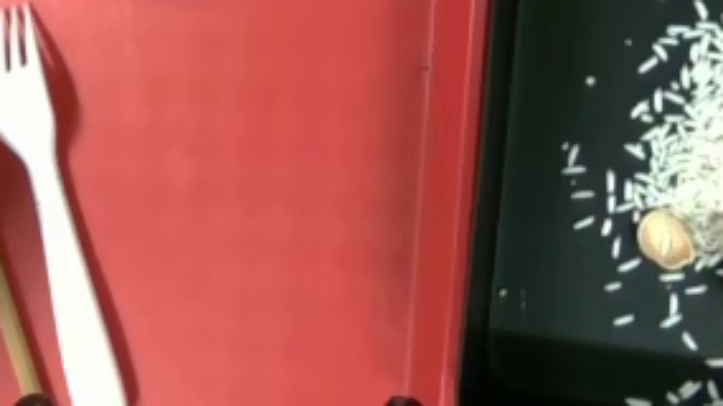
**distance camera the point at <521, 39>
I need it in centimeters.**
25.9 cm from the camera.

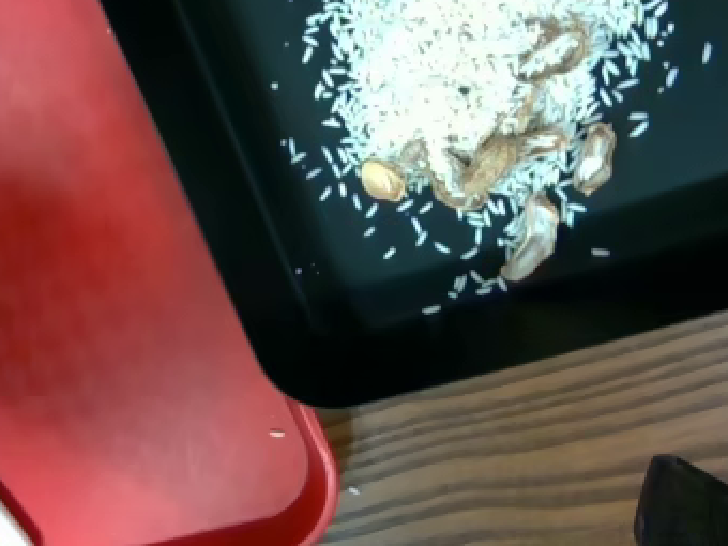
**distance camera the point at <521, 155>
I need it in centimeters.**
24.0 cm from the camera.

